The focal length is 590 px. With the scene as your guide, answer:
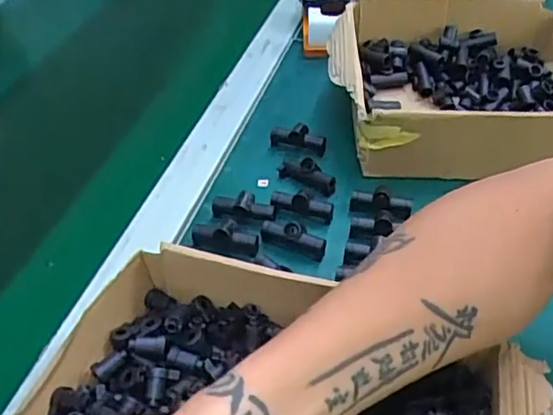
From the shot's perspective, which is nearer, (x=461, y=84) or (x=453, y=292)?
(x=453, y=292)

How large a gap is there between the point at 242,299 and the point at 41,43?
1.425 m

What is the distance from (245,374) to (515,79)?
454 millimetres

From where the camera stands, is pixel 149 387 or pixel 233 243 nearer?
pixel 149 387

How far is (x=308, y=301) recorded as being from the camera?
34.3 centimetres

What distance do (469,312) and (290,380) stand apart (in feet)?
0.305

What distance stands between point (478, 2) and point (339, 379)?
0.482m

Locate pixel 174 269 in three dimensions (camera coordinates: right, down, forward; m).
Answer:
(-0.062, 0.038, 0.363)

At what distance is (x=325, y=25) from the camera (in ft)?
2.109

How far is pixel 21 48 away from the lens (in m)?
1.544

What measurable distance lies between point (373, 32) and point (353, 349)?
1.426 ft

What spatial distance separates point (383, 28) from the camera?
0.598 metres

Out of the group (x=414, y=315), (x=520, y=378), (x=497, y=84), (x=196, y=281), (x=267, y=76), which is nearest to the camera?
(x=414, y=315)

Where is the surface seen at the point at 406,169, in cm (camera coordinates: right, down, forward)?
(11.1, -3.2, 49.9)

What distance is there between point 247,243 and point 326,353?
0.208 meters

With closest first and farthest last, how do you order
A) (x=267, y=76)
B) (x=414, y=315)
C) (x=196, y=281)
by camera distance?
1. (x=414, y=315)
2. (x=196, y=281)
3. (x=267, y=76)

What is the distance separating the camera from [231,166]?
522 mm

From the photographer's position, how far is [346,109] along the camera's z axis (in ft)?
1.814

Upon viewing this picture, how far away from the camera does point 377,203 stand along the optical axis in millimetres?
464

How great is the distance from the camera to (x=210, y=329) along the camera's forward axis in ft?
1.164

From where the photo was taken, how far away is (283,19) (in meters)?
0.708

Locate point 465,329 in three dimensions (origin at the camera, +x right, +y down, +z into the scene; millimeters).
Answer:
(87, 56, 269)

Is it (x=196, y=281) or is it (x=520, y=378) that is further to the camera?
(x=196, y=281)
